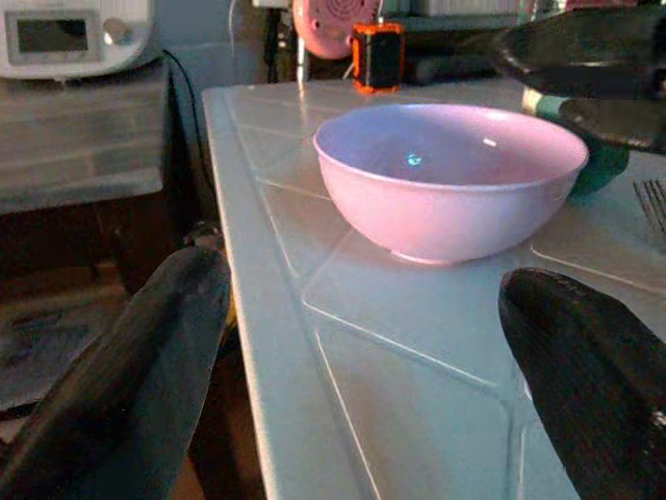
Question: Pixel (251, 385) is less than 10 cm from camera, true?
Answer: no

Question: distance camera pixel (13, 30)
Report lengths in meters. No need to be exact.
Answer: About 0.60 m.

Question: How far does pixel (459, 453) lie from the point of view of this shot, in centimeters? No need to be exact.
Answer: It's about 14 cm away.

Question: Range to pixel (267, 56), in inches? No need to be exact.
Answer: 34 in, roughly.

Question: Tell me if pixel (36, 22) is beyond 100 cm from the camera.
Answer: no

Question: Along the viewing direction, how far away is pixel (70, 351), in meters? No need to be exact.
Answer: Depth: 0.77 m.

